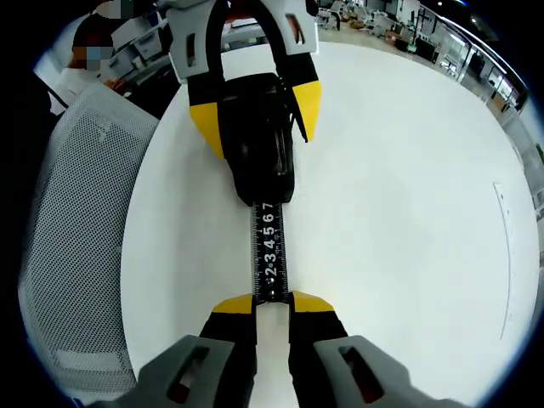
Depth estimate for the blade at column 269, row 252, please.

I'd estimate 12.3 centimetres.

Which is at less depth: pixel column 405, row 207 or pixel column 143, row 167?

Looks like pixel column 405, row 207.

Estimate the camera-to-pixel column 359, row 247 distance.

Around 13.2 centimetres.

